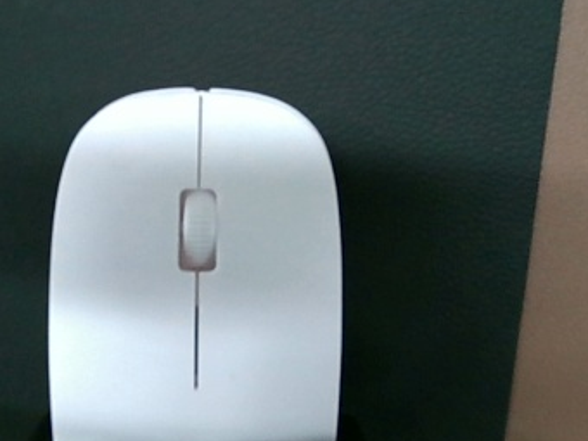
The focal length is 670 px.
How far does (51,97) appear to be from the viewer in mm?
154

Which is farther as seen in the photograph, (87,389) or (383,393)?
(383,393)

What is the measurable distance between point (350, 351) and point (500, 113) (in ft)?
0.219

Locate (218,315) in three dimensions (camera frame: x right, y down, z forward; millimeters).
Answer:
(-15, 19, 133)

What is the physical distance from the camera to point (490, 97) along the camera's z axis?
0.156m

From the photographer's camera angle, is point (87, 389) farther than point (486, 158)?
No

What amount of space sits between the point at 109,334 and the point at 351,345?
2.45 inches

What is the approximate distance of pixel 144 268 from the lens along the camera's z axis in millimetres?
131

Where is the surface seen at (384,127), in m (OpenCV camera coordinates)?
(0.021, -0.022, 0.157)

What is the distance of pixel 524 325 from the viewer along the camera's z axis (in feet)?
0.552

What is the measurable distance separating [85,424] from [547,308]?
0.361 ft

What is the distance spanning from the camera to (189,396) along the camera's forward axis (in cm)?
13.5

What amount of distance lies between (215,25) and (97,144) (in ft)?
0.138

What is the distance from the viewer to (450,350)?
6.61 inches

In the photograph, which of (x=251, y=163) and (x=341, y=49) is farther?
(x=341, y=49)

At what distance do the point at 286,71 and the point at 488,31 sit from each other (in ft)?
0.152

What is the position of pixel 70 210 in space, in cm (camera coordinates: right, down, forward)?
(-4.4, -0.2, 12.9)

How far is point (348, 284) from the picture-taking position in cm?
16.4

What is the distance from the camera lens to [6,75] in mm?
152

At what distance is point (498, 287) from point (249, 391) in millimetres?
67

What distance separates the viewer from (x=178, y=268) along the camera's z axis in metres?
0.131
